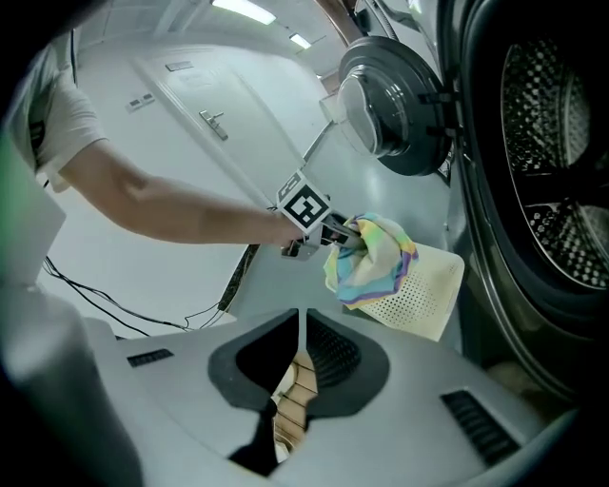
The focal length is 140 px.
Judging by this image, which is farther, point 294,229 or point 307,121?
point 307,121

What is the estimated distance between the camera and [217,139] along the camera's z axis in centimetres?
92.4

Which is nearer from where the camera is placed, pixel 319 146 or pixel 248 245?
pixel 248 245

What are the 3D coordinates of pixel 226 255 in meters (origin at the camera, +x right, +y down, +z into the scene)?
(-0.573, 0.108, 0.956)

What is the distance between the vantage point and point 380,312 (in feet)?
1.475

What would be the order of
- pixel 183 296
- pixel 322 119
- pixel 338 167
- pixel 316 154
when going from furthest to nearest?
pixel 322 119
pixel 316 154
pixel 338 167
pixel 183 296

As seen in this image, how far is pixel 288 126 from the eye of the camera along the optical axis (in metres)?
1.727

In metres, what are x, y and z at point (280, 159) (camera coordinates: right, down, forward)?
(-0.304, -0.946, 1.526)

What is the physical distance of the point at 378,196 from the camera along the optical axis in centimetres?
82.3

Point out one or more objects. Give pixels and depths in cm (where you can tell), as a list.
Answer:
- basket (429, 295): 39.3 cm
- cloth (372, 262)

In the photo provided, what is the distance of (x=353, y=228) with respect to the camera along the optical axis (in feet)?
0.964

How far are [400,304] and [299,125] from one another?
263.6 cm

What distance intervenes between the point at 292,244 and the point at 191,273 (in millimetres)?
853

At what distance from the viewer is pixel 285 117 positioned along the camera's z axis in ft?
5.546

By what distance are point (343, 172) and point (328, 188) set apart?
237 mm

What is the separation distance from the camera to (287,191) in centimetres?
21.9

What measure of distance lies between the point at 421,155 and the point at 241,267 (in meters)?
1.181

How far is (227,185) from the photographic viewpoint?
39.84 inches
